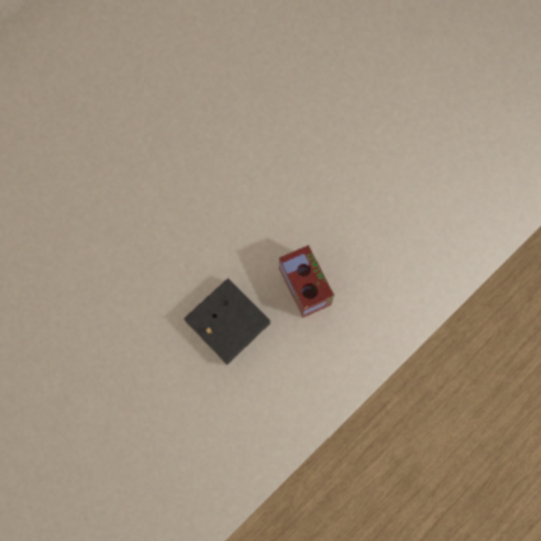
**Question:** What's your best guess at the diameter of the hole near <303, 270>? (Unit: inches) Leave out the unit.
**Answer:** 0.8

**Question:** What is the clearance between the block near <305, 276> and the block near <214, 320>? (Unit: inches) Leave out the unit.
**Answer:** 1.7

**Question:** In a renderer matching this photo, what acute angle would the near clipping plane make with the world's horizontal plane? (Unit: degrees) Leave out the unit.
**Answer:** 19

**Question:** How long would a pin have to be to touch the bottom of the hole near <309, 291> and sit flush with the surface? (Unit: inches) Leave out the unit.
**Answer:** 1.2

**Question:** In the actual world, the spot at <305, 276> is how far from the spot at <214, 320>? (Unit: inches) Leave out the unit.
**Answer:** 5.4

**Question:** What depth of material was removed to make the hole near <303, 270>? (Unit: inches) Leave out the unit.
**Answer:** 0.8

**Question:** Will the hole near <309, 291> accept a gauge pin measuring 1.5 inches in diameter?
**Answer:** no

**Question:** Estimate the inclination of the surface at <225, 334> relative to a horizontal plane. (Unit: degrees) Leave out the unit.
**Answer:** 0

